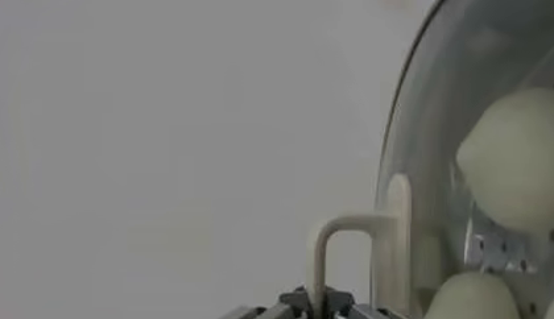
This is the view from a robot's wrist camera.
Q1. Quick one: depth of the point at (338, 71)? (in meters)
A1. roughly 0.553m

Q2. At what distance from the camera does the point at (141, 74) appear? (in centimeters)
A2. roughly 53.4cm

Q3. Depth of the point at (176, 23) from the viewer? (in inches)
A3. roughly 21.5in

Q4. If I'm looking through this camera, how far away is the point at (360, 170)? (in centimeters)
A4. roughly 52.7cm

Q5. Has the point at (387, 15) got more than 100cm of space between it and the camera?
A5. nope

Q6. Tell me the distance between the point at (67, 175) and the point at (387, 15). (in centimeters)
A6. roughly 44.2cm

